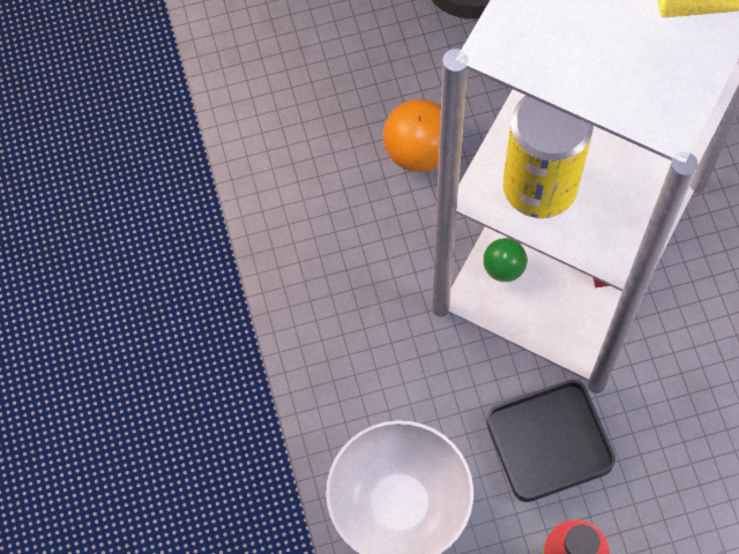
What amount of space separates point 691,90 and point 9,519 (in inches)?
54.87

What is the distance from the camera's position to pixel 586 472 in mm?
1447

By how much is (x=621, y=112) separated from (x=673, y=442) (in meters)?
0.53

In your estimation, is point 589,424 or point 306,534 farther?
point 306,534

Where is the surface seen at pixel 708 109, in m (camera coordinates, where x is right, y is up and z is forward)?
(0.237, 0.118, 1.025)

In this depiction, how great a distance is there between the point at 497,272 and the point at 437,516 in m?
0.25

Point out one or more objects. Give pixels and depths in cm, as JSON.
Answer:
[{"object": "tray", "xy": [550, 440], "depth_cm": 146.0}, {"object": "ball", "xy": [505, 260], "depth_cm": 148.3}, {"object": "bowl", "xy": [400, 491], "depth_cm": 144.4}, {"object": "can", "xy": [544, 158], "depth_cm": 116.2}]

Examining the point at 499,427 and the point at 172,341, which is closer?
the point at 499,427

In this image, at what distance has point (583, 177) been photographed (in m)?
1.29

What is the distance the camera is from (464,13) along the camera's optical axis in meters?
1.63

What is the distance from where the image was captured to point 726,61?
3.408 ft

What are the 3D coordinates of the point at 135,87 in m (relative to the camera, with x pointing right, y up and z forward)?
(-0.378, 0.307, 2.363)

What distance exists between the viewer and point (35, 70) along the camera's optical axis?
237.9 cm

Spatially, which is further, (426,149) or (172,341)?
(172,341)

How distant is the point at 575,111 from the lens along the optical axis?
102.7 cm

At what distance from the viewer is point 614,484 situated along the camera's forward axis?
1445 millimetres

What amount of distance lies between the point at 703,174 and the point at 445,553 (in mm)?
473

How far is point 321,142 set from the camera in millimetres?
1593
